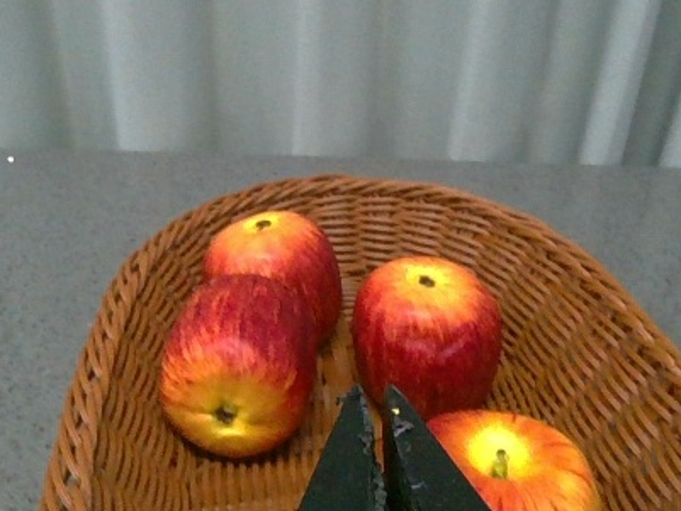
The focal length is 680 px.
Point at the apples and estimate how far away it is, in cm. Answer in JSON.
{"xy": [427, 330], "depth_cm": 28.7}
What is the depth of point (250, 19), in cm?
59.4
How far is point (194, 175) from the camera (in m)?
0.589
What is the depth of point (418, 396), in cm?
29.0
